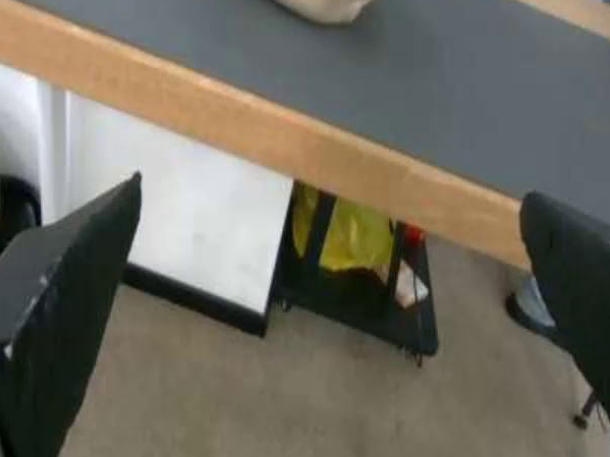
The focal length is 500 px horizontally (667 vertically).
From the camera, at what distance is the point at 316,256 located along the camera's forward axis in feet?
4.207

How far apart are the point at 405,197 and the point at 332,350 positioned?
3.460 feet

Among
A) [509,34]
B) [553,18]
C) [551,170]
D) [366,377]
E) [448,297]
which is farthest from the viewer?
[448,297]

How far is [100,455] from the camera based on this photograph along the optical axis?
943 millimetres

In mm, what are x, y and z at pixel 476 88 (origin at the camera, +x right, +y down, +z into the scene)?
(106, -65, 312)

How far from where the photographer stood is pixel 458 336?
56.29 inches

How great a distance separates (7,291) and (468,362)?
1.405 m

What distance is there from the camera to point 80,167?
3.584ft

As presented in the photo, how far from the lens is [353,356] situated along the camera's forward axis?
4.140ft

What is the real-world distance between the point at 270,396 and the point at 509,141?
931 mm

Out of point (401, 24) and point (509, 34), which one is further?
point (509, 34)

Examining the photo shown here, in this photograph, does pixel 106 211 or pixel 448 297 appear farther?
pixel 448 297

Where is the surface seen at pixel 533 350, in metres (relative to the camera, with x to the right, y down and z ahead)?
(0.671, 0.270, 1.500)

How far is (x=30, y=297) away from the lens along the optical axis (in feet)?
0.276

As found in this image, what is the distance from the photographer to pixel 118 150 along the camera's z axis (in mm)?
1070

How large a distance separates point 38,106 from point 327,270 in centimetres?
73.6

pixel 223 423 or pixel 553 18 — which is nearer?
pixel 553 18

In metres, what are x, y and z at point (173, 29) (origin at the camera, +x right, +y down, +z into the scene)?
(-0.064, -0.073, 0.239)

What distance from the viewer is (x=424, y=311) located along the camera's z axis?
1.338 m

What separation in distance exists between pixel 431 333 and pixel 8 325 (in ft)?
4.238

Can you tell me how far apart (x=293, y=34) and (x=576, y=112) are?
0.196 metres

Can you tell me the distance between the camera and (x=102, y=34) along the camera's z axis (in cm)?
21.8

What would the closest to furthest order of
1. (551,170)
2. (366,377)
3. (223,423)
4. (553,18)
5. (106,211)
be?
(106,211) < (551,170) < (553,18) < (223,423) < (366,377)
